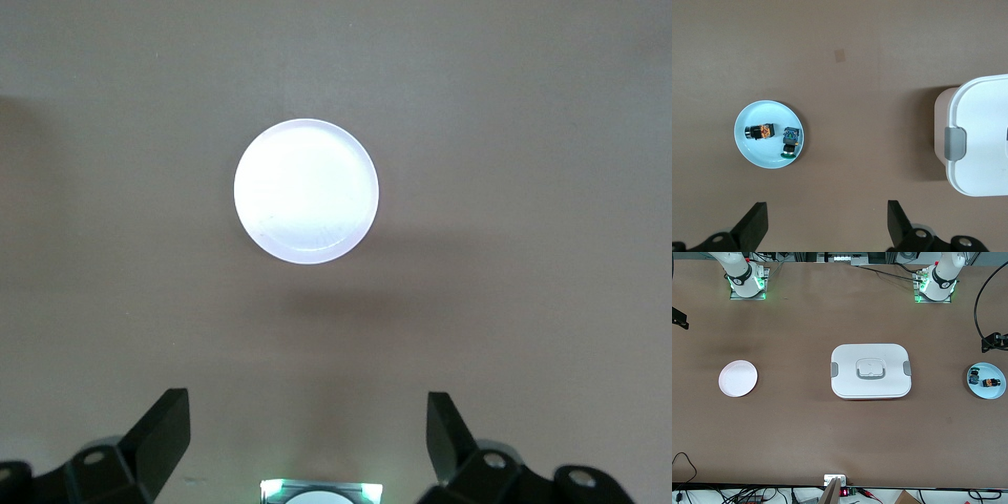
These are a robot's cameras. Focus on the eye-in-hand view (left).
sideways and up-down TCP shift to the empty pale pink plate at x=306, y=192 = 0.028m to the left, 0.097m up
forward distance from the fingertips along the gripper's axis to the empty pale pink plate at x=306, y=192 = 0.381m
